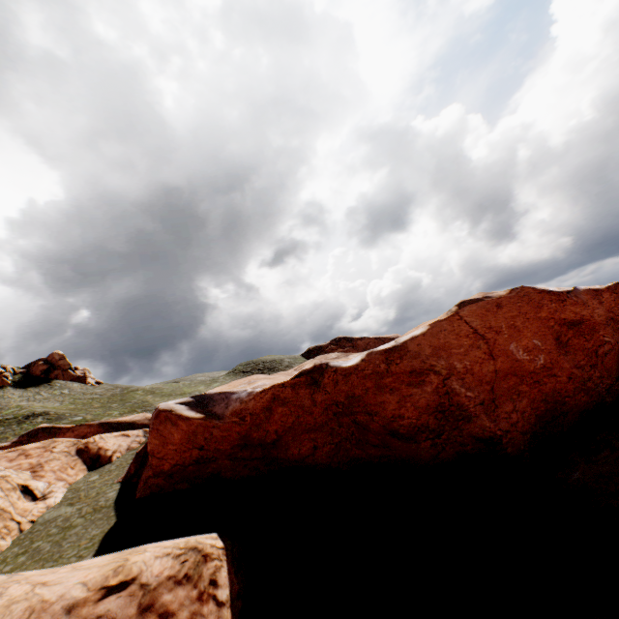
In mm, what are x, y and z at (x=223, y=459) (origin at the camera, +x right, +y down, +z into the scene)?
(-5354, 9407, 19359)

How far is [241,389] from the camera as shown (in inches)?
763

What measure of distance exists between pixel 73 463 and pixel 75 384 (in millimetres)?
45831

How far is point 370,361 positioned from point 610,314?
52.9ft

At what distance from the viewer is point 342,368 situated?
16.8m

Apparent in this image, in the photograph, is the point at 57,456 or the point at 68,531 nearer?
the point at 68,531

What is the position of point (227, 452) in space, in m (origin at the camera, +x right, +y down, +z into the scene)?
(-5.05, 8.81, 19.11)

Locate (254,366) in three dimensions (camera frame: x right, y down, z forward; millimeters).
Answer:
(-11366, 11769, 64375)

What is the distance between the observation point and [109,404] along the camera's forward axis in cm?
4888

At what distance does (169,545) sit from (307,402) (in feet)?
28.9

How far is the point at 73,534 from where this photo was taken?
16719 millimetres

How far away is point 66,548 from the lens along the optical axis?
15.5 meters

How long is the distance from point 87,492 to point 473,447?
83.5 feet

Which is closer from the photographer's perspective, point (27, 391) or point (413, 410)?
point (413, 410)

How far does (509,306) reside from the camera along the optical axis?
683 inches

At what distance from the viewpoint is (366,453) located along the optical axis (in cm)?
1814

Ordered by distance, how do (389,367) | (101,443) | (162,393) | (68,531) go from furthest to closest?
(162,393)
(101,443)
(68,531)
(389,367)

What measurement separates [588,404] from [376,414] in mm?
12135

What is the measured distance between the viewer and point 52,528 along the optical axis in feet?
58.0

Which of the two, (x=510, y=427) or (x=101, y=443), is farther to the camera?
(x=101, y=443)

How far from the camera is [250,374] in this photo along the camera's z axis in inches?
2394

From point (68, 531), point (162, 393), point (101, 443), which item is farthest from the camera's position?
point (162, 393)

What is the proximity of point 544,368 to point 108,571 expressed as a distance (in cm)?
2103
